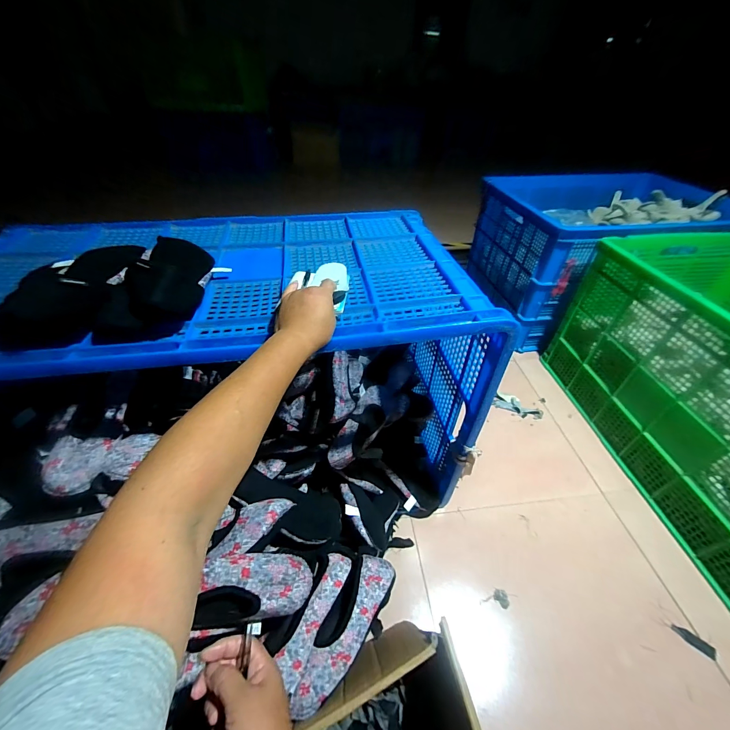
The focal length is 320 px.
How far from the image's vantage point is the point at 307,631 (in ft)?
1.678

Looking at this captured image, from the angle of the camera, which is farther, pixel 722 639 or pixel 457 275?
pixel 722 639

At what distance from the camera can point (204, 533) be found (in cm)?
25.3

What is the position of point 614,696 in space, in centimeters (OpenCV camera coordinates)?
(52.8, 70.1, 68.3)

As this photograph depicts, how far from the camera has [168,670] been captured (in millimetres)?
184

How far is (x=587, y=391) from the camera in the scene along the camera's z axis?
1198mm

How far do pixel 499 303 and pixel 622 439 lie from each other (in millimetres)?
706

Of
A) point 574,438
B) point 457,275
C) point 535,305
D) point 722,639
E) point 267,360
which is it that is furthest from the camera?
point 535,305

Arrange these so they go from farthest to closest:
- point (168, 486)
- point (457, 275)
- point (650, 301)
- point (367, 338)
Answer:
point (650, 301), point (457, 275), point (367, 338), point (168, 486)

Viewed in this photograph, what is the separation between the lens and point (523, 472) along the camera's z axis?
100.6cm

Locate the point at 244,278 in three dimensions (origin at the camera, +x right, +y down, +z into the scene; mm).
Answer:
(-238, -172, 637)

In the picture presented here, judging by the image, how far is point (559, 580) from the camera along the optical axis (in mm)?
820

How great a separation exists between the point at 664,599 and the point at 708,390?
1.735 ft

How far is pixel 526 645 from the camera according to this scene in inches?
28.74

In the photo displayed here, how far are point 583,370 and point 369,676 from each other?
1176 millimetres

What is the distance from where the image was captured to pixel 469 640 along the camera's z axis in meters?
0.726

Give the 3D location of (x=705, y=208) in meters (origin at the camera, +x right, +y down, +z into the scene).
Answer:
(1.499, -0.688, 1.420)

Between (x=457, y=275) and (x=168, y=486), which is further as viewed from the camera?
(x=457, y=275)

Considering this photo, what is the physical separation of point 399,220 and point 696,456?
1007 mm

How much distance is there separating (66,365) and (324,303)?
338 mm

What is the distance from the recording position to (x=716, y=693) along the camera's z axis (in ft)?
2.221

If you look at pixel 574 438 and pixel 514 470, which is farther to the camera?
pixel 574 438

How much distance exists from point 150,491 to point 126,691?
10.4cm
